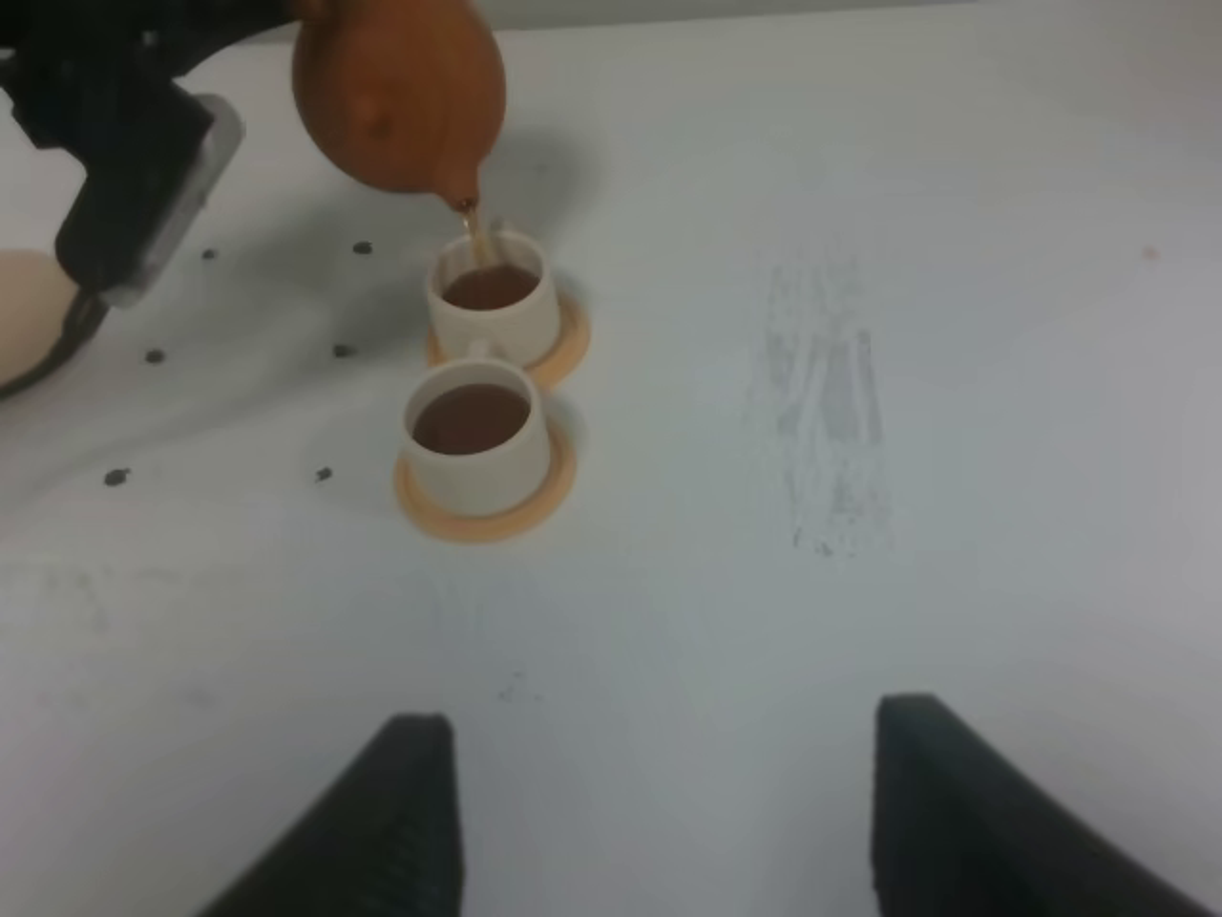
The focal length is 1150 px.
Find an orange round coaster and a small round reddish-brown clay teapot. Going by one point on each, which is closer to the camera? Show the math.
Orange round coaster: pixel (440, 524), depth: about 45.1 cm
Small round reddish-brown clay teapot: pixel (396, 77), depth: about 37.6 cm
Compare the depths: 37.6 < 45.1
Answer: small round reddish-brown clay teapot
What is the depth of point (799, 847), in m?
0.36
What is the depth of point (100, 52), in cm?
32.5
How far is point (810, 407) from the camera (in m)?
0.48
